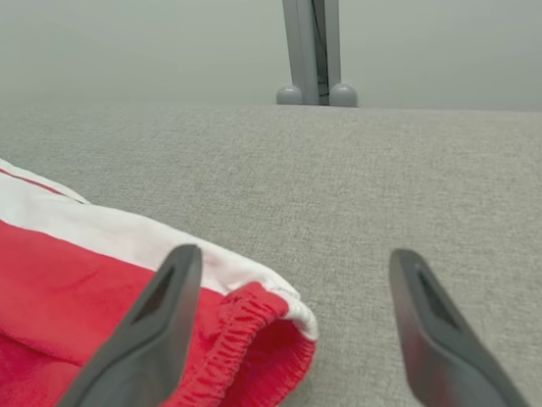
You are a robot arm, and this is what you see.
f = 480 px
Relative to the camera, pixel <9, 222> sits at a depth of 25.7 centimeters.
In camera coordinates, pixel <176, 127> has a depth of 38.9 centimeters.
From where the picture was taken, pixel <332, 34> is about 64.2 centimeters away.
